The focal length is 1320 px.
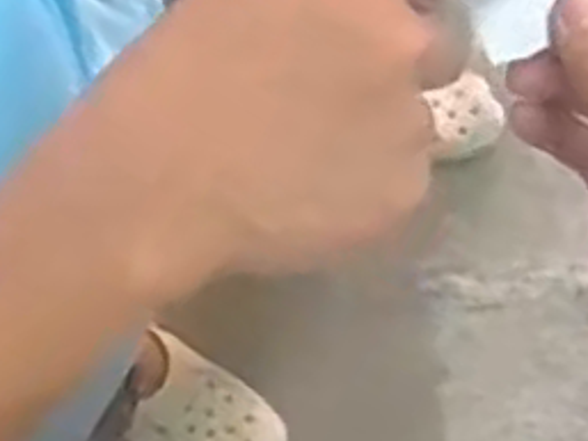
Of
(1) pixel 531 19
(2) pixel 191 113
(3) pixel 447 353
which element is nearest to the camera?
(2) pixel 191 113

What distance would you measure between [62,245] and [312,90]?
0.08 meters

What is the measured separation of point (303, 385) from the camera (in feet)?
4.92

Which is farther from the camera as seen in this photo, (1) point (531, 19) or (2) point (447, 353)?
(2) point (447, 353)

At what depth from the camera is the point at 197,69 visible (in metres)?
0.35

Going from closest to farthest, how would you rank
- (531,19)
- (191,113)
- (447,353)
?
1. (191,113)
2. (531,19)
3. (447,353)

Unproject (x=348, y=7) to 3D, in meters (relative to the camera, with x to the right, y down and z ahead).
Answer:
(0.015, -0.057, 0.351)

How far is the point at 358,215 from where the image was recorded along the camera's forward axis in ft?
1.21

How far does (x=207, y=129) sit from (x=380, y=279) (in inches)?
46.01

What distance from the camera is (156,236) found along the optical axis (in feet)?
1.17

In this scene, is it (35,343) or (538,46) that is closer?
(35,343)

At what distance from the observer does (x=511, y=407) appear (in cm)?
146.2

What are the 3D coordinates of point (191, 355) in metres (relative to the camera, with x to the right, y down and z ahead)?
(-0.111, 0.147, 1.466)

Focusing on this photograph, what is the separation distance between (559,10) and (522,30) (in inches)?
0.56

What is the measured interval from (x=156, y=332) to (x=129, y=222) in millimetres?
1135

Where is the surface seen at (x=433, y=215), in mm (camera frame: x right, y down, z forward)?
(161, -5, 1518)

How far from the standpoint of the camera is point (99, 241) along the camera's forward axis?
13.88 inches

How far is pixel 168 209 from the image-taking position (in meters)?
0.35

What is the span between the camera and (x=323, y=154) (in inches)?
14.12

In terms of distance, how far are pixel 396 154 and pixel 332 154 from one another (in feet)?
0.06

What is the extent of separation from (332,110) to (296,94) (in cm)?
1.1

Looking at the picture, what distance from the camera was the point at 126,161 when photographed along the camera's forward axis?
35.0 centimetres
